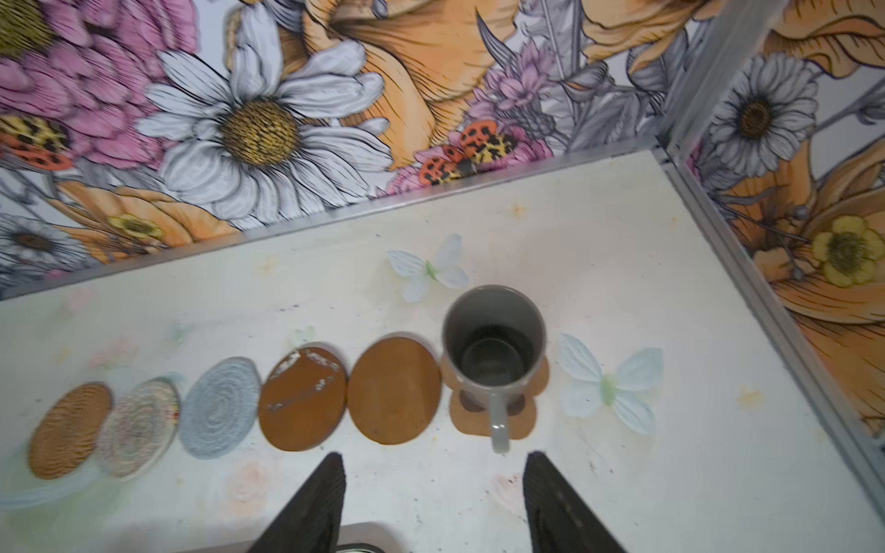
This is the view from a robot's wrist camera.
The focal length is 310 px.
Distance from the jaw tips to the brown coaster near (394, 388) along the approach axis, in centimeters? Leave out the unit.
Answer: 20.5
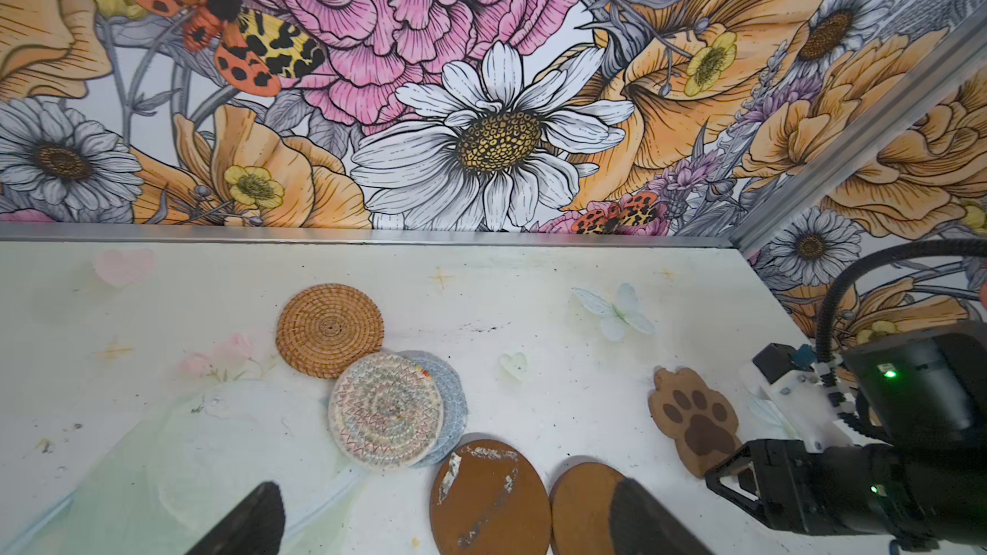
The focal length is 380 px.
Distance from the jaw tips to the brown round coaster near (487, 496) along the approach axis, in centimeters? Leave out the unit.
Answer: 16.3
